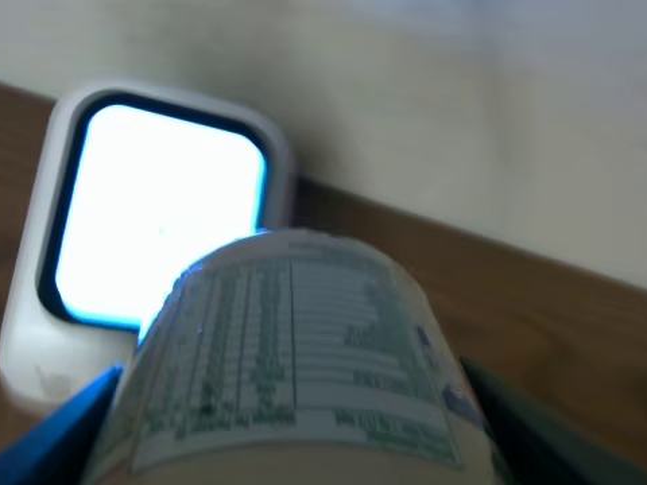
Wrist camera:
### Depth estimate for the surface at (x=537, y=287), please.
~12.7 inches

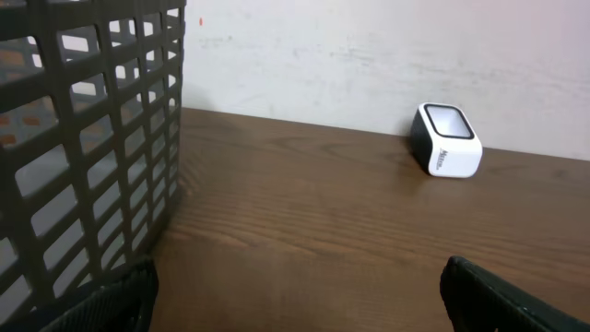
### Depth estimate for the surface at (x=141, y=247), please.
~10.8 inches

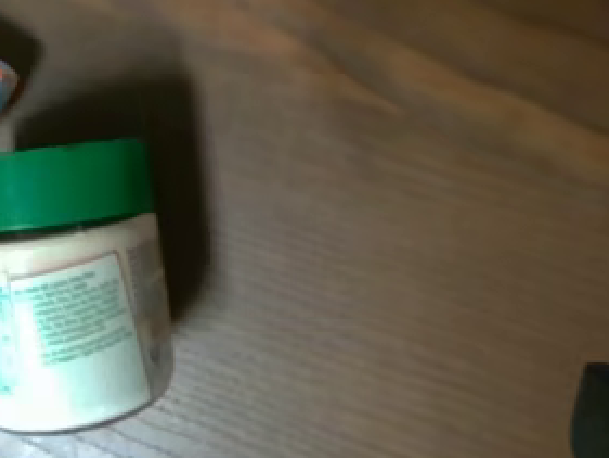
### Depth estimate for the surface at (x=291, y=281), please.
~10.5 inches

